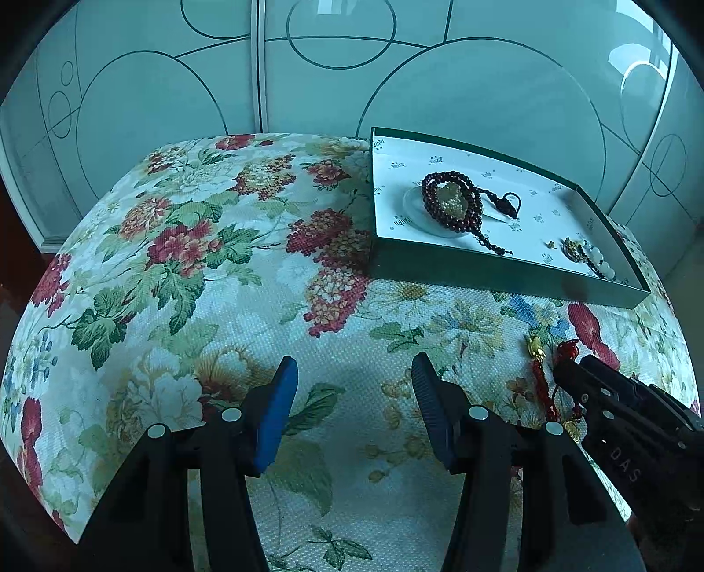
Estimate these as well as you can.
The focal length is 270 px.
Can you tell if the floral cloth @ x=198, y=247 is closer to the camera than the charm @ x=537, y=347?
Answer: no
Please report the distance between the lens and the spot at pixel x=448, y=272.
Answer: 168mm
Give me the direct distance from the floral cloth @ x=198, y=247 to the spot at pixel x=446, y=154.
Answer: 294mm
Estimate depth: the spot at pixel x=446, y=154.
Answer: 292mm
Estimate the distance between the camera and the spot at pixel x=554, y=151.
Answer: 321mm
